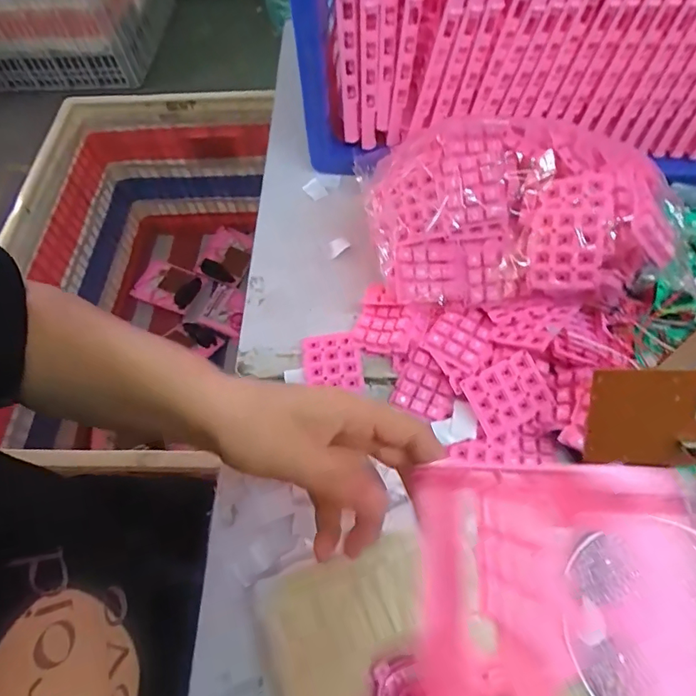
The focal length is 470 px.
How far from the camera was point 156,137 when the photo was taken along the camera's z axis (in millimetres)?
1101

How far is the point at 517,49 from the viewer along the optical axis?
0.42m

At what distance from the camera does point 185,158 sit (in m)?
1.13

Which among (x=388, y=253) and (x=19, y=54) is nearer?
(x=388, y=253)

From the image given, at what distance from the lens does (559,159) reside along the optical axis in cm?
36.8

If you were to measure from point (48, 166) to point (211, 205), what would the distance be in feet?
1.30

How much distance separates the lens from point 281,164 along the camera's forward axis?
540 millimetres

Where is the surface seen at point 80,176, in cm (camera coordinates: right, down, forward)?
(-62.6, -40.1, 109.5)

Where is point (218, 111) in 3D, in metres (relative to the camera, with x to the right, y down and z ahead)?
(-0.279, -0.510, 1.009)

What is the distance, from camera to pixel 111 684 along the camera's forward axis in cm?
23.5

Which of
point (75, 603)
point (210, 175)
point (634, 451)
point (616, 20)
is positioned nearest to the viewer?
point (75, 603)

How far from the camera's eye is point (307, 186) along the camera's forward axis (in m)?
0.52

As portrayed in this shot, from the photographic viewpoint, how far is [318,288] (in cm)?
46.3

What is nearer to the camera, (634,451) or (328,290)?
(634,451)

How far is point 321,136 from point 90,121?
0.80 m

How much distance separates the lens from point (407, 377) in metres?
0.41

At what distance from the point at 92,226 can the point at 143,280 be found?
0.632ft

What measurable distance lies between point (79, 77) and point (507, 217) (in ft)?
6.09

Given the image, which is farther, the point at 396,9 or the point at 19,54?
the point at 19,54

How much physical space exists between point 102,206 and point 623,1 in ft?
3.70

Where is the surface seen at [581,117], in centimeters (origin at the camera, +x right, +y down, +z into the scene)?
(23.3, -23.1, 47.1)

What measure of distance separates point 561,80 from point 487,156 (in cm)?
15.1

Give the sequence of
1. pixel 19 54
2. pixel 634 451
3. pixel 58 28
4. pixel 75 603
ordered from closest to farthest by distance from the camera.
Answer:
pixel 75 603 < pixel 634 451 < pixel 58 28 < pixel 19 54
